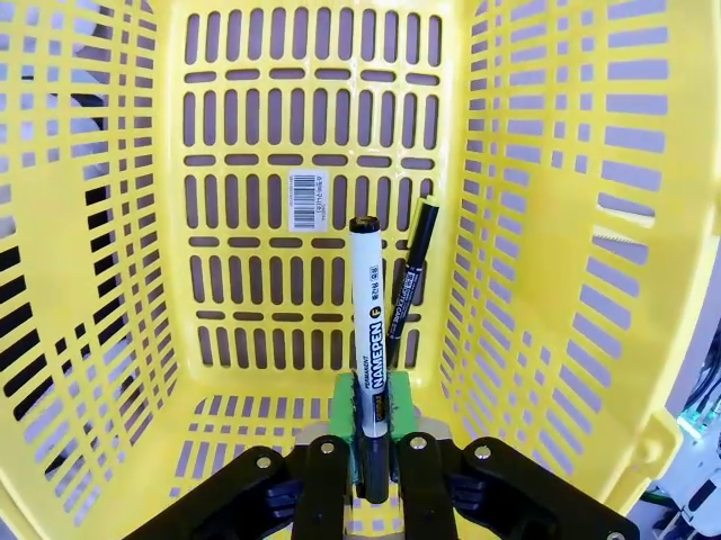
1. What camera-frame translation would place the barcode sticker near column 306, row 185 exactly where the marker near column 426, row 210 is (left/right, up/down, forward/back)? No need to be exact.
0.08 m right; 0.02 m down; 0.01 m forward.
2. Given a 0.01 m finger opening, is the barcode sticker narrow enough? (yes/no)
No.
